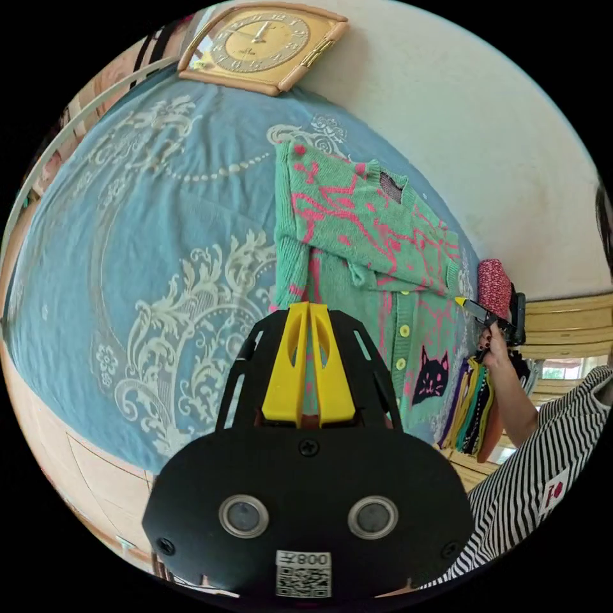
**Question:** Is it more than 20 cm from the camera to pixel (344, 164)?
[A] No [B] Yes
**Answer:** [B] Yes

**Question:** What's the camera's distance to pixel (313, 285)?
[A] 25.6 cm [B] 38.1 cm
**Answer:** [A] 25.6 cm

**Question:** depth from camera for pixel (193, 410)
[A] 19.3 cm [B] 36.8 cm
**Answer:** [A] 19.3 cm

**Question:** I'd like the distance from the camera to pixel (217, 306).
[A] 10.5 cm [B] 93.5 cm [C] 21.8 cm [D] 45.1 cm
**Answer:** [C] 21.8 cm

